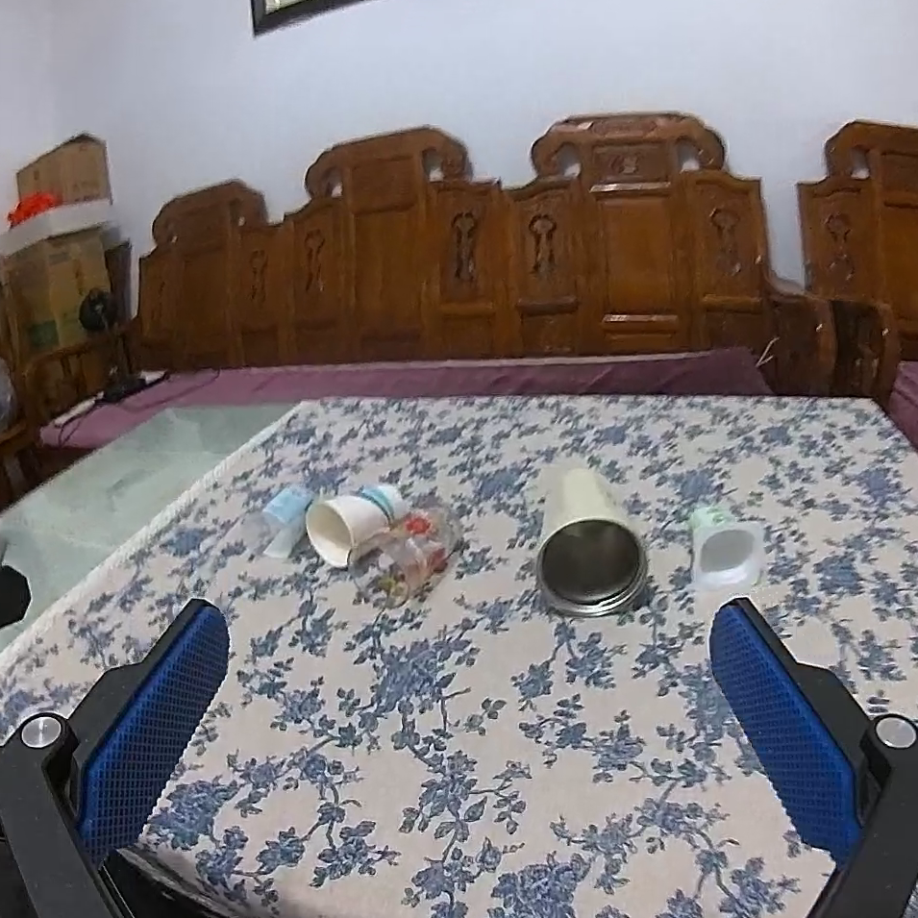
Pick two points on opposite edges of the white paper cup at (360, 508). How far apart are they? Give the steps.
Actual size ≈ 10.1 cm
Edges: (314, 548), (387, 485)
Apparent size = √((387 − 314)² + (548 − 485)²) = 96 px
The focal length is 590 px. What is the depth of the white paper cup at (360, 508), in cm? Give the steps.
Distance = focal length × actual size / apparent size = 590 × 10.1 / 96 = 62.1 cm
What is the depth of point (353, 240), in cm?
168.7
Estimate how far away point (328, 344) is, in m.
1.76
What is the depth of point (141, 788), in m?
0.07
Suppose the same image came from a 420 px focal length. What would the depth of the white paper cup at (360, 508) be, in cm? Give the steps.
Distance = focal length × actual size / apparent size = 420 × 10.1 / 96 = 44.2 cm
